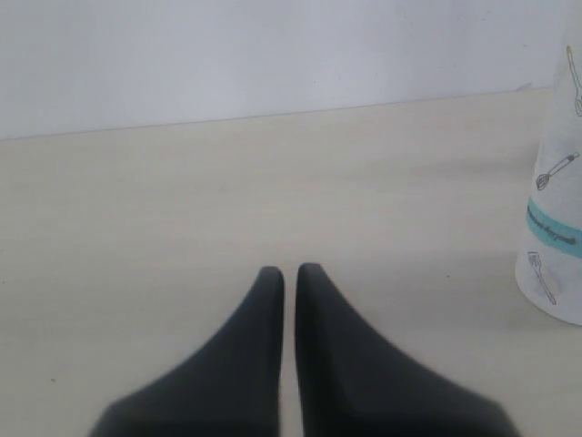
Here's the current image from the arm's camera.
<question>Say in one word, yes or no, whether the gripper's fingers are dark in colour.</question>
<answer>Yes</answer>
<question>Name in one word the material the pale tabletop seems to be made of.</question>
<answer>Wood</answer>
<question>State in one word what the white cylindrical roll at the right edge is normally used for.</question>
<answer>Wiping</answer>
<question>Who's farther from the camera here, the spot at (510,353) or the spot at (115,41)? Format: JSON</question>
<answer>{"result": "spot at (115,41)"}</answer>
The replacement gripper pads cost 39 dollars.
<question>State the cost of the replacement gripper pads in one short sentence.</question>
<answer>The replacement gripper pads cost 39 dollars.</answer>
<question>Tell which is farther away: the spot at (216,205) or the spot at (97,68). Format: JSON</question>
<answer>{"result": "spot at (97,68)"}</answer>
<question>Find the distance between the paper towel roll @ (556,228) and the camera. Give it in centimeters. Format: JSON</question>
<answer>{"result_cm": 29.0}</answer>
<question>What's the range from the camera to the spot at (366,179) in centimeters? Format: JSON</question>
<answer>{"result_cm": 49.2}</answer>
